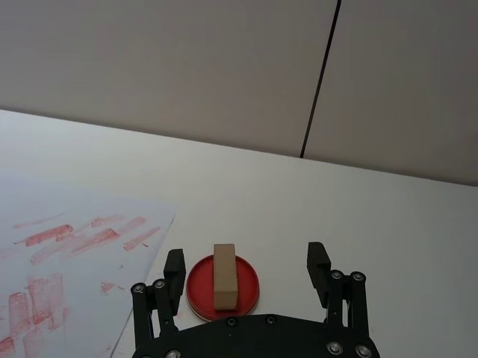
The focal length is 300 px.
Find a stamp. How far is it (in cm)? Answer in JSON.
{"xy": [225, 276], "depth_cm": 23.6}
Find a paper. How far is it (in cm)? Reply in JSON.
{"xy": [67, 253], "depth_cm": 28.4}
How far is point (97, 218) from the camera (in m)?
0.321
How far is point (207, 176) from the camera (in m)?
0.386
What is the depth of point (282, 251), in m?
0.307
